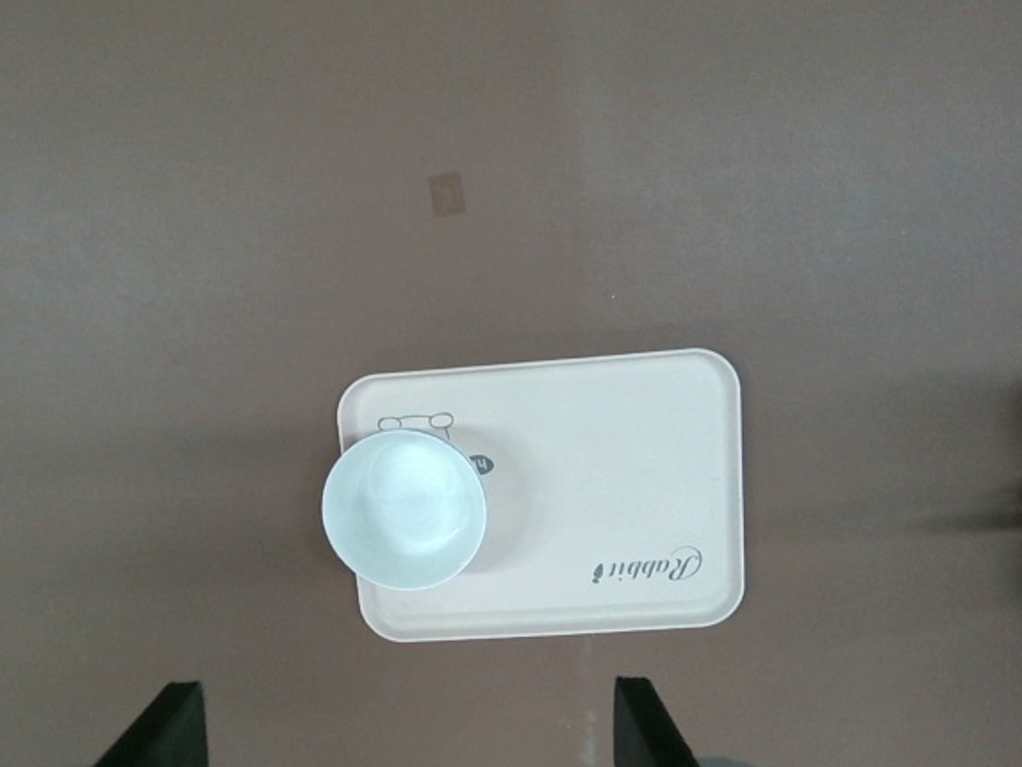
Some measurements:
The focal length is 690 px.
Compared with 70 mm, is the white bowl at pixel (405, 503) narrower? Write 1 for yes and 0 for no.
0
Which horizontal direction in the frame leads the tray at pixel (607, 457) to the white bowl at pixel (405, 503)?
left
